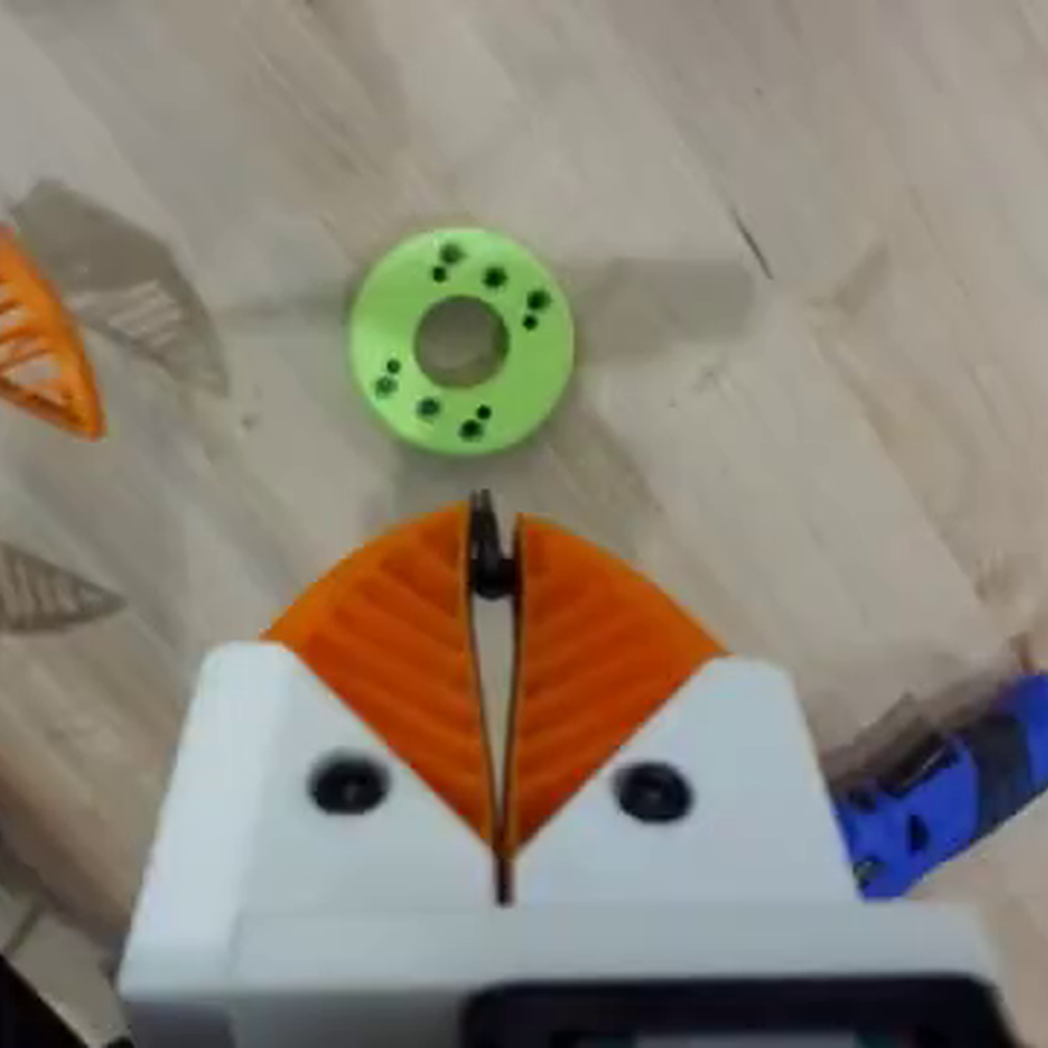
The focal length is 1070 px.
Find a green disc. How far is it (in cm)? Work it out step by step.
Position in the image: (452, 263)
Endpoints: (461, 228), (461, 452)
Apparent span = 452 − 228 = 224 px
True span ≈ 8.7 cm
Depth = focal length × true span / apparent span = 1070 × 8.7 / 224 = 41.6 cm
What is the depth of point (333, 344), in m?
0.432
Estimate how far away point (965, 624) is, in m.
0.480
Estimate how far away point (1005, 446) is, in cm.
46.3
